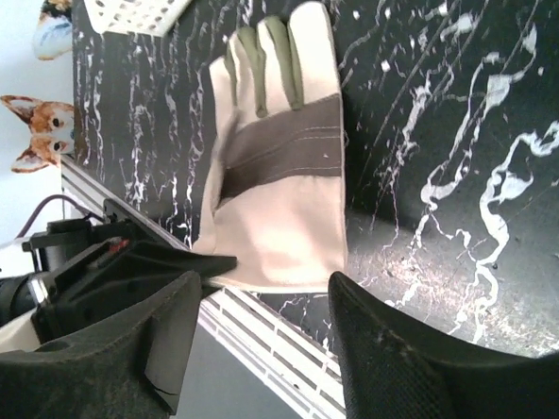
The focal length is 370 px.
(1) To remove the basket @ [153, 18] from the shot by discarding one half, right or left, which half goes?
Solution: left
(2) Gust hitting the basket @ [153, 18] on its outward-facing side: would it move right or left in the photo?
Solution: right
